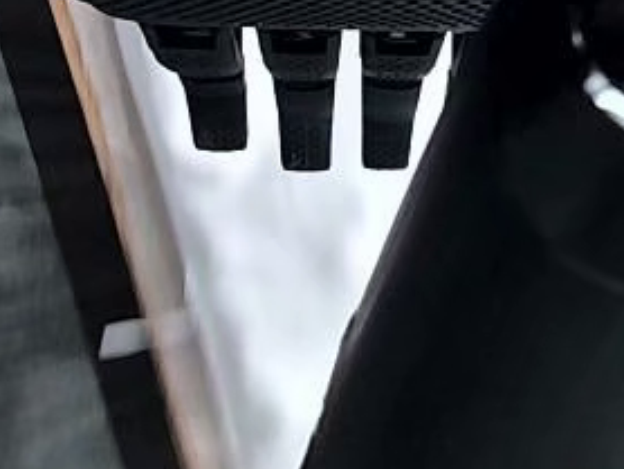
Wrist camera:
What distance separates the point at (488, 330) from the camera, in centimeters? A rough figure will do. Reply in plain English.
Along the camera's viewing axis, the point at (488, 330) is 7cm out.
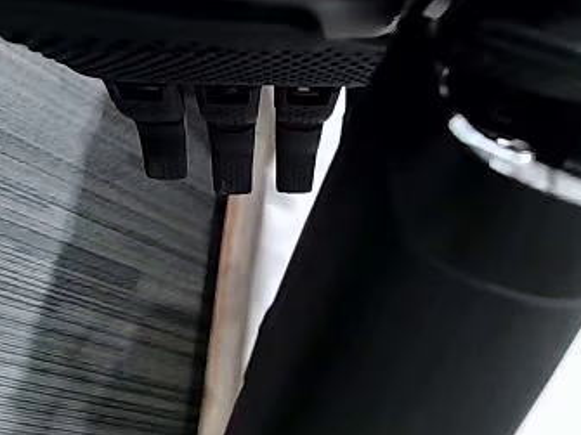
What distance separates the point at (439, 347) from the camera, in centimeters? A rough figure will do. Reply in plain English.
Along the camera's viewing axis, the point at (439, 347) is 7cm out.
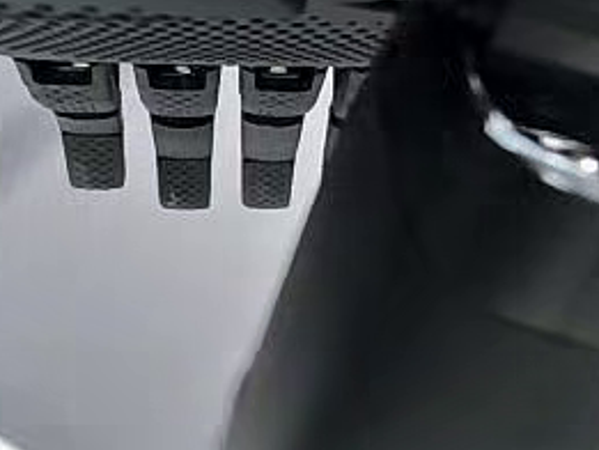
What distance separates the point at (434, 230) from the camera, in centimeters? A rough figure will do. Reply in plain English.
Along the camera's viewing axis, the point at (434, 230) is 6cm out.
